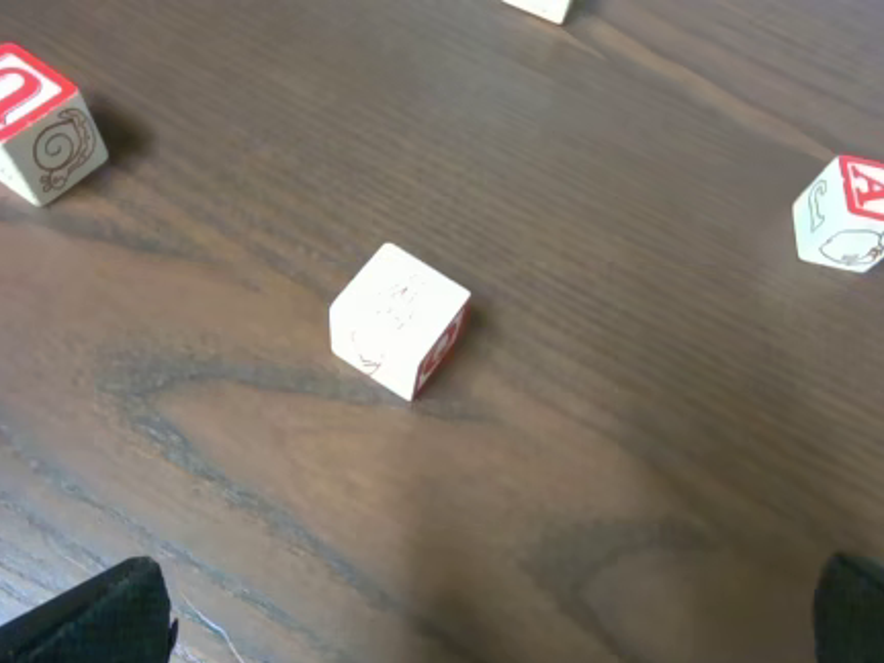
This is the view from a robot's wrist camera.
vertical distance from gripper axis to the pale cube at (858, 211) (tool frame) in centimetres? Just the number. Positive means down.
-2.3
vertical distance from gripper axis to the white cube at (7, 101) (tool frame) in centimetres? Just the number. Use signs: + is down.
-6.2
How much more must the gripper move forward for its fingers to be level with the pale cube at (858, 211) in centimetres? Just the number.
17.0
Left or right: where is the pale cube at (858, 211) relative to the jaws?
right
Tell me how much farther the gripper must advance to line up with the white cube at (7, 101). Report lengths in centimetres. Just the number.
13.7
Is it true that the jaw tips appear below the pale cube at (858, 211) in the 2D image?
yes
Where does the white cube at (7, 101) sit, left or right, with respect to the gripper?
left
